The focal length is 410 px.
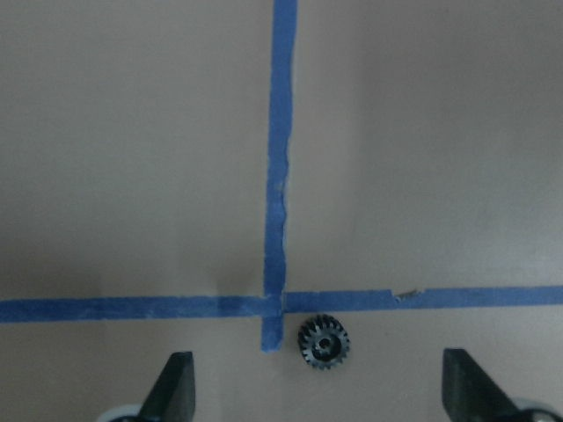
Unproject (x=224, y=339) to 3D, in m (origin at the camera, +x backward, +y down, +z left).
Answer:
(-0.158, 0.050, 0.024)

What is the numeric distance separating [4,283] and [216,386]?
8.7 cm

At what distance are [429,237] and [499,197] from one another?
0.034 m

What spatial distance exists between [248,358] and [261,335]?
10mm

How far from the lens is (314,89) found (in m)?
0.153

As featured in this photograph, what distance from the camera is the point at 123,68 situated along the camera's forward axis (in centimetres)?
14.2

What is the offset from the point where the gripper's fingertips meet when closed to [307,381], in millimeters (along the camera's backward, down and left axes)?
(-4, 10, 3)

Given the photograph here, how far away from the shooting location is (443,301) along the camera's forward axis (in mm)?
168

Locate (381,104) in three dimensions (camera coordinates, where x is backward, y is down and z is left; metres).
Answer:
(-0.158, -0.041, -0.037)

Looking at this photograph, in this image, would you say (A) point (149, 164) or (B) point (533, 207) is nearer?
(A) point (149, 164)

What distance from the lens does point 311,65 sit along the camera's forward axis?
0.152 metres

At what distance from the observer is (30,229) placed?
0.144 metres

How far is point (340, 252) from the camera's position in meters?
0.161

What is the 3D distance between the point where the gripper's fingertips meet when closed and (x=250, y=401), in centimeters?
3.2

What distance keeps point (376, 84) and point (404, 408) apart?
134 mm

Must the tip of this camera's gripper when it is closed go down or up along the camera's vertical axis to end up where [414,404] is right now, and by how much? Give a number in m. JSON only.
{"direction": "down", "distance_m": 0.024}

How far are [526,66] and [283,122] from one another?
101 millimetres

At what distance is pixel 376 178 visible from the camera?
16.1 cm

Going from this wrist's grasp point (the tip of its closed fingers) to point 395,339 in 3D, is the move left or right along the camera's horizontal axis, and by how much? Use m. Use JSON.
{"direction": "right", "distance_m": 0.033}

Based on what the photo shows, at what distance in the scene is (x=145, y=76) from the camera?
144 millimetres

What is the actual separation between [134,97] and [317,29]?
0.071 meters

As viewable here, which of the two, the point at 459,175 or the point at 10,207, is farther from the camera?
the point at 459,175

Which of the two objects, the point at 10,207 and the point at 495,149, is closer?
the point at 10,207

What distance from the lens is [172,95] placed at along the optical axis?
0.146 metres

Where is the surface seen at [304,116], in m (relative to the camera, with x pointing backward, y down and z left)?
(-0.154, -0.035, -0.007)
